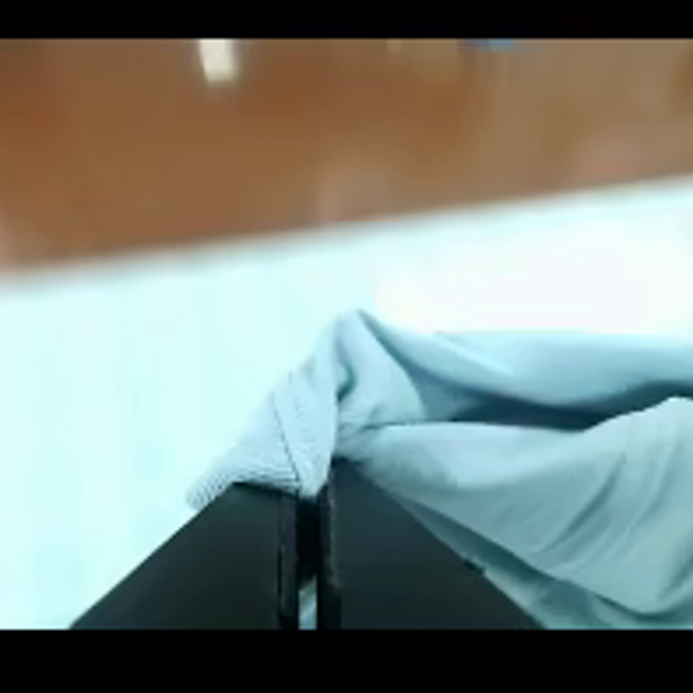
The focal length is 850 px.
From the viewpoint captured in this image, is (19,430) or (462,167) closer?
(19,430)

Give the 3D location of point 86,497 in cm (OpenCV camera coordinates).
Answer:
(-20.3, 11.8, 65.2)

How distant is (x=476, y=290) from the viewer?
83.4 cm

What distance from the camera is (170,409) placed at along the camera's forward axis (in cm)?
71.3

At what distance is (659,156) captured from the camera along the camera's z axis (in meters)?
0.979

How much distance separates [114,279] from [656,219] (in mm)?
570

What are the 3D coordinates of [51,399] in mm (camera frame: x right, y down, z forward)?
(-249, 45, 706)

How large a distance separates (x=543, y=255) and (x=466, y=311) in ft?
0.394

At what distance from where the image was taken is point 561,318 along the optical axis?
820 millimetres

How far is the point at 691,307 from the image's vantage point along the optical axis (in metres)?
0.841

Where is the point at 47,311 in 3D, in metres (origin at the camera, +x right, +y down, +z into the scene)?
(-0.273, -0.032, 0.763)

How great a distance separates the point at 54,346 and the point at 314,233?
27.8cm

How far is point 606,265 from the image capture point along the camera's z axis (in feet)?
2.860

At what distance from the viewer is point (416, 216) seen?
34.82 inches

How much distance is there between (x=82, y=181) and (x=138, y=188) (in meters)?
0.057

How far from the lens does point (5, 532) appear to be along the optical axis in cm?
62.7

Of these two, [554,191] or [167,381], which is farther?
[554,191]

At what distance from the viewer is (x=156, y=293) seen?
788 millimetres

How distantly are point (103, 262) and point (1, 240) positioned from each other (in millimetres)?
101

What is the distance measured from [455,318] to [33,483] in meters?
0.404
